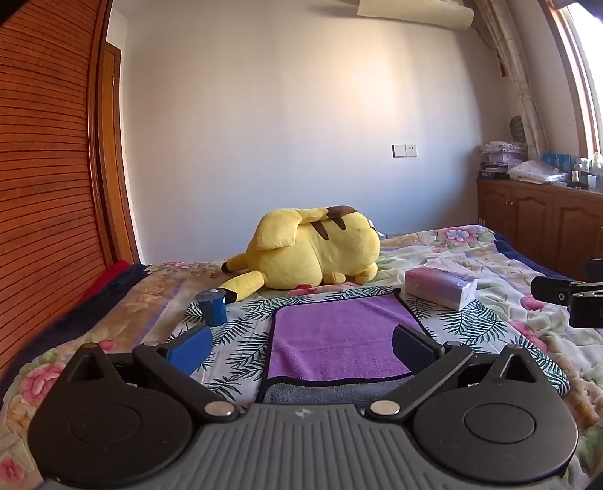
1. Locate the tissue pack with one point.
(441, 288)
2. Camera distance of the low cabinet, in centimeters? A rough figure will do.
112
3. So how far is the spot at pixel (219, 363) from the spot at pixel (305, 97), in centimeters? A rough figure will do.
168
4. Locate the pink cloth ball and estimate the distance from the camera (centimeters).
No pink cloth ball in this image
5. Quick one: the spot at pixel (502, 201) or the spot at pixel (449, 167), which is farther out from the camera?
spot at pixel (449, 167)
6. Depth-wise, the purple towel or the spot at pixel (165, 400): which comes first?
spot at pixel (165, 400)
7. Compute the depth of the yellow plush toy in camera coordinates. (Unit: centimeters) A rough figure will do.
79
